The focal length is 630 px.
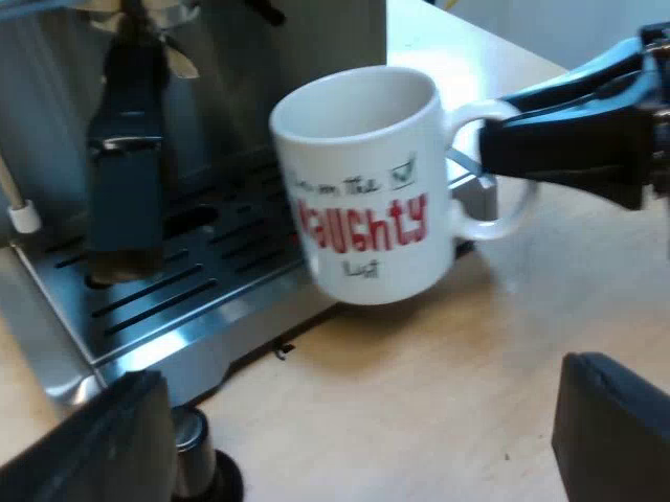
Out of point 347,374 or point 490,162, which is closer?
point 490,162

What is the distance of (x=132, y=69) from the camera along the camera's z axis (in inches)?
9.48

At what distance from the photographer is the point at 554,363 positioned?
403 mm

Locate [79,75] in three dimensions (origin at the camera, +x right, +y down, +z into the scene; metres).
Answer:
(-0.137, -0.099, 0.332)

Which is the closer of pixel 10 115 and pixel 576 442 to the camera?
pixel 576 442

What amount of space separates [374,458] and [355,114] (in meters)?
0.186

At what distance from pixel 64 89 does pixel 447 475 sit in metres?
0.286

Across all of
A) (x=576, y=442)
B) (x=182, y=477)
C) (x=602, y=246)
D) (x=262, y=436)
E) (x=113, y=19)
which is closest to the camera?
(x=576, y=442)

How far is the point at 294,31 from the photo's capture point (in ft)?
1.365

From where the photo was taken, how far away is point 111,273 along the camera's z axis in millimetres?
182

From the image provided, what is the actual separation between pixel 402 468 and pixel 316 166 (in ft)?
0.563

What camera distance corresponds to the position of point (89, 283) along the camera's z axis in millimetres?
356

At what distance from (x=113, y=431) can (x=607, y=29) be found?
141.6cm

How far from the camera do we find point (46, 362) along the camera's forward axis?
1.046 feet

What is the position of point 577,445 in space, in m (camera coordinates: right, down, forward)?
(0.041, 0.031, 0.111)

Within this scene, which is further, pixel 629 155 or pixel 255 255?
pixel 255 255

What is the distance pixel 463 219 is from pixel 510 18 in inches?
50.20

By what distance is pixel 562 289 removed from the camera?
45.3cm

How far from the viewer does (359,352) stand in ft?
1.311

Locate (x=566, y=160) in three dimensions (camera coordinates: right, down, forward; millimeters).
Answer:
(95, -45, 273)

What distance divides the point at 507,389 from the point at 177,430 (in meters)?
0.204

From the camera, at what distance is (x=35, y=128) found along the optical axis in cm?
33.2

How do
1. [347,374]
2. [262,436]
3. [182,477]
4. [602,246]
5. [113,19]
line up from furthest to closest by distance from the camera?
[602,246], [347,374], [262,436], [182,477], [113,19]
